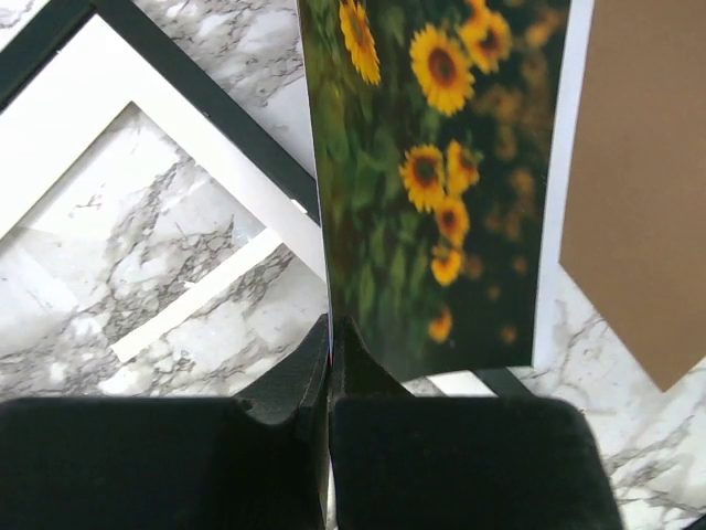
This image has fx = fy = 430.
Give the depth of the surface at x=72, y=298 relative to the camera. about 30.2 cm
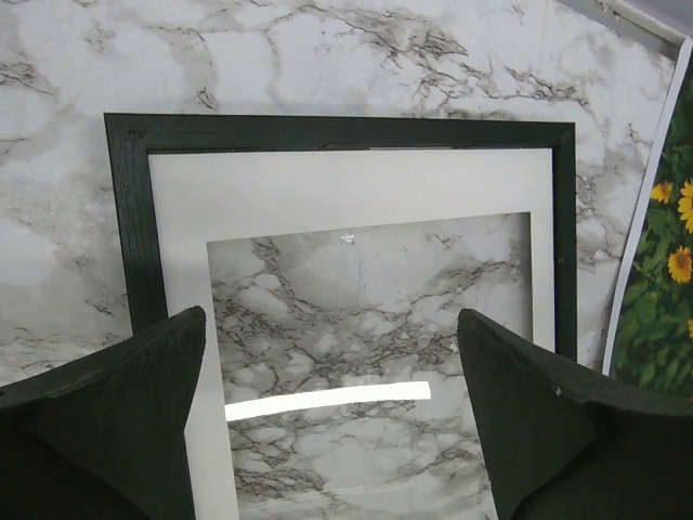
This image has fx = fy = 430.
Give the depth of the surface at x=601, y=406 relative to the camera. about 6.5 cm
